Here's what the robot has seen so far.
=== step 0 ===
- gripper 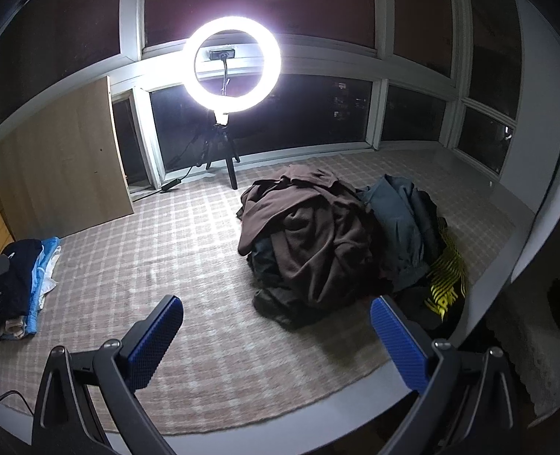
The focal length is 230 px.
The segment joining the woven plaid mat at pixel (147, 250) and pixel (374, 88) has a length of 101 cm.
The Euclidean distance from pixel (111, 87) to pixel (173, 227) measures 45 cm.
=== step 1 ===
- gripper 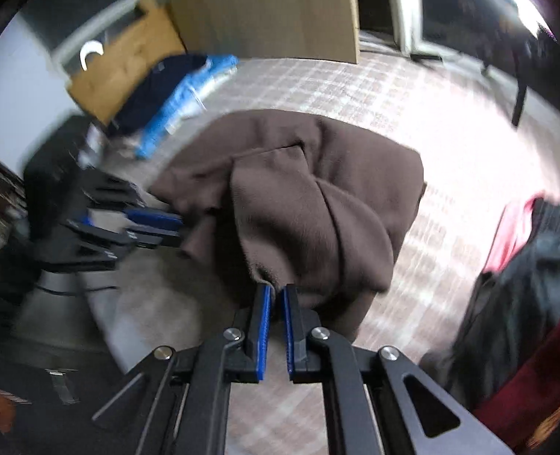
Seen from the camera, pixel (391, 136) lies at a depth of 26 cm.
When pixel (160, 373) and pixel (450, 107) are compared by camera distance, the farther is pixel (450, 107).
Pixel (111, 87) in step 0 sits 40 cm from the camera.
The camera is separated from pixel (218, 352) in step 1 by 6 cm.
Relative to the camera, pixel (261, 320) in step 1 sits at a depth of 8 cm.
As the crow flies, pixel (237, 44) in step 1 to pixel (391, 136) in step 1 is 46 cm.
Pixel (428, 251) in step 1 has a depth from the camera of 20 cm.
